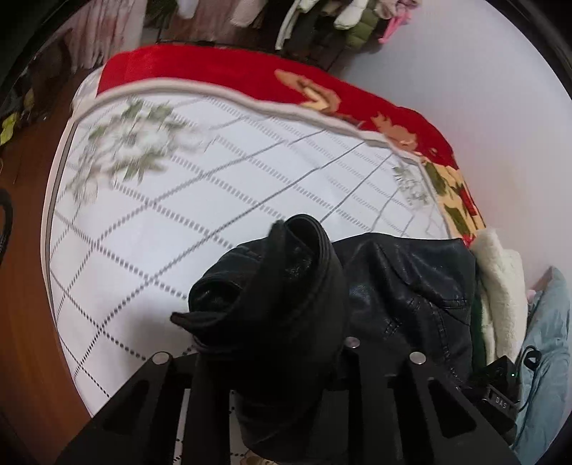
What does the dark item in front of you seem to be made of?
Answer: Fabric, possibly denim
Which is at a greater distance from the camera, the white quilted sheet near (x=200, y=200) or the red floral blanket near (x=250, y=77)?
Answer: The red floral blanket
So which is further, the surface at (x=155, y=266) or the surface at (x=383, y=96)?
Answer: The surface at (x=383, y=96)
How far do you reckon the surface at (x=380, y=122) is from the white quilted sheet near (x=200, y=200)?
Answer: Around 550 mm
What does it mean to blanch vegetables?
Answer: Boil briefly, then cool in ice water
Camera-to-surface at (x=380, y=122) range?
Answer: Around 506 mm
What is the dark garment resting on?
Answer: The white quilted surface
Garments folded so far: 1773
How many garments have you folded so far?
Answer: I have folded 1773 garments so far.
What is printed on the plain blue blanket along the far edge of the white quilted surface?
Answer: The blanket along the far edge is red rather than plain blue, and it has a floral pattern in gold tones.
